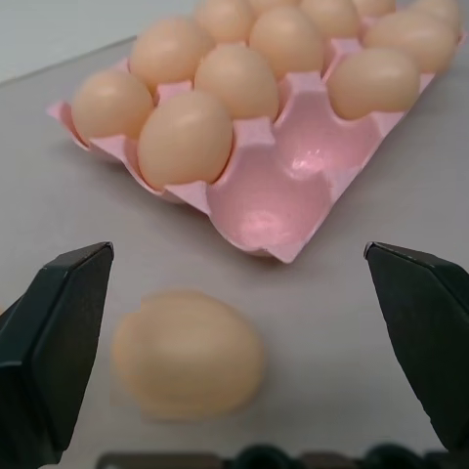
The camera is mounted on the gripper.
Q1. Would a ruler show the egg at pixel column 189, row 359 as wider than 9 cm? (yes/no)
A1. no

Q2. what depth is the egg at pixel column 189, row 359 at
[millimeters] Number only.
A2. 110

